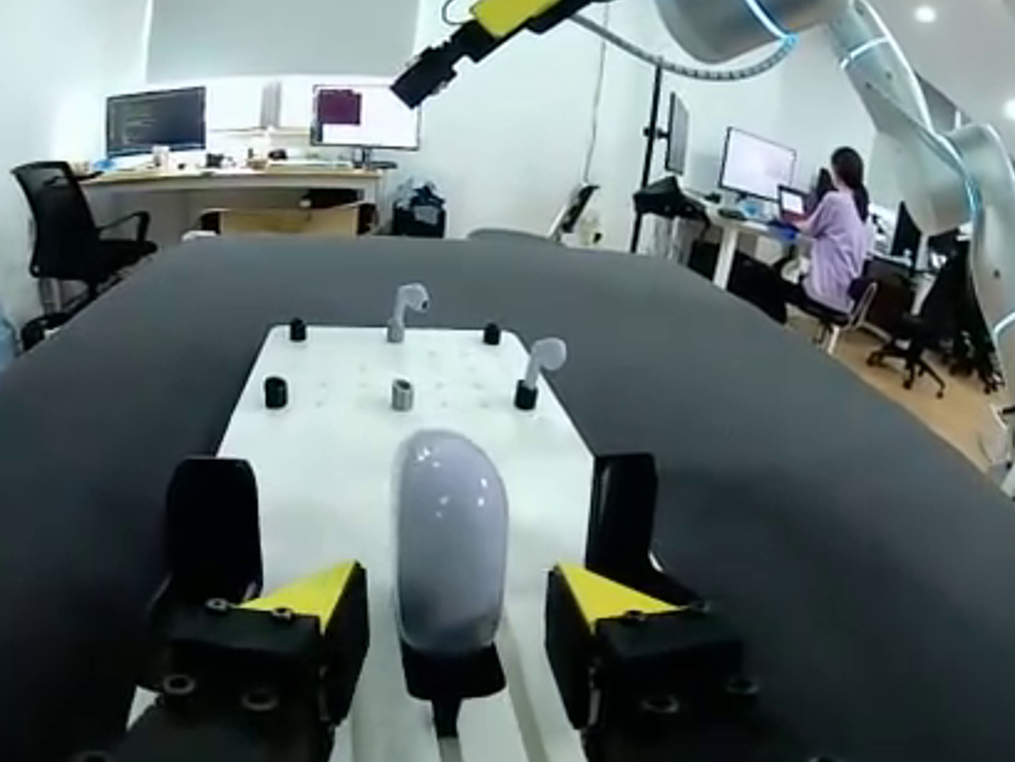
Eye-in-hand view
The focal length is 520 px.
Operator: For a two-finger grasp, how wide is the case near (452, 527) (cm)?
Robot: Around 2.2 cm.
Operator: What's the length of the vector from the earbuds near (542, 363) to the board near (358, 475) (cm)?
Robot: Around 10.5 cm.
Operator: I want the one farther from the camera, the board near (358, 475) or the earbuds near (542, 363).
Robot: The earbuds.
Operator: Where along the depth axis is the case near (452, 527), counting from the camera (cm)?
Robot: Around 9.8 cm.
